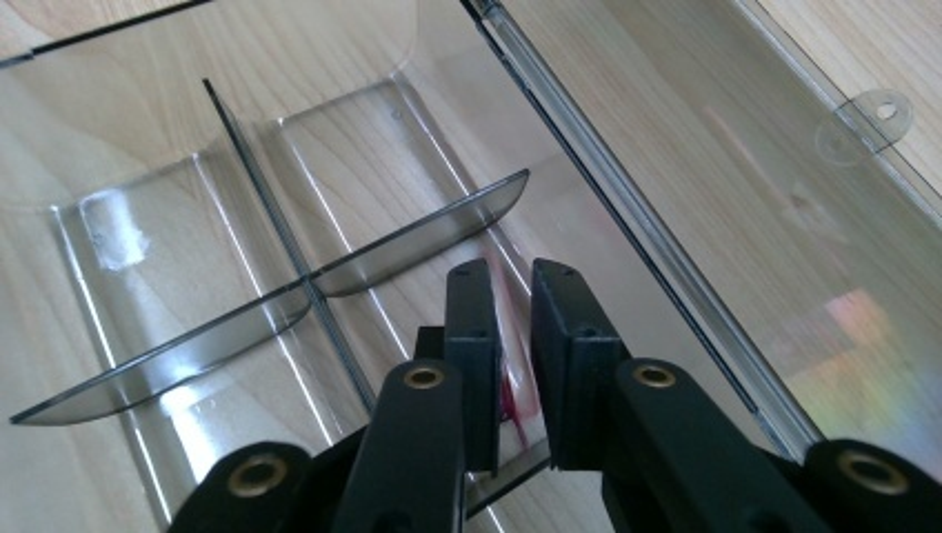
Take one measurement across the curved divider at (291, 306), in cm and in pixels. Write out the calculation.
Physical size ~ 12.0 cm
Edges: (45, 426), (521, 195)
Size in pixels = sqrt((521 - 45)**2 + (426 - 195)**2) = 529 px
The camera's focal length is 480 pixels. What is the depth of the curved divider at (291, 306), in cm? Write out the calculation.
Distance from the camera = focal length * physical size / size in pixels = 480 * 12.0 / 529 = 10.9 cm
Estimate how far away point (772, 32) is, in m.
0.183
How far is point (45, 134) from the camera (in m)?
0.113
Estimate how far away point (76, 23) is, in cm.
15.4
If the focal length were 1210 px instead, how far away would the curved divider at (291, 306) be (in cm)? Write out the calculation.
Distance from the camera = focal length * physical size / size in pixels = 1210 * 12.0 / 529 = 27.4 cm
